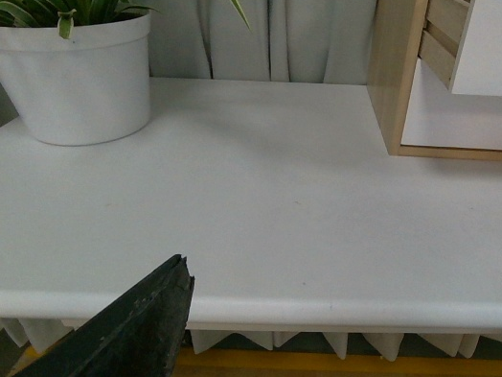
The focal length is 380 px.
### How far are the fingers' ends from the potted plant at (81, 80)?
0.407m.

